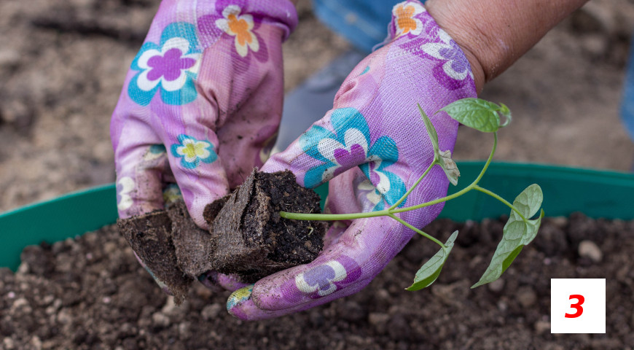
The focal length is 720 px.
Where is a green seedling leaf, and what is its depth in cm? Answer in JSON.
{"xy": [515, 233], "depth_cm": 37.6}
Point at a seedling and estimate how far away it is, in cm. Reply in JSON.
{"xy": [518, 214], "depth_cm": 38.2}
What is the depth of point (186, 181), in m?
0.458
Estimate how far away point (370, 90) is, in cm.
43.8
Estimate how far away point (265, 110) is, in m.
0.519
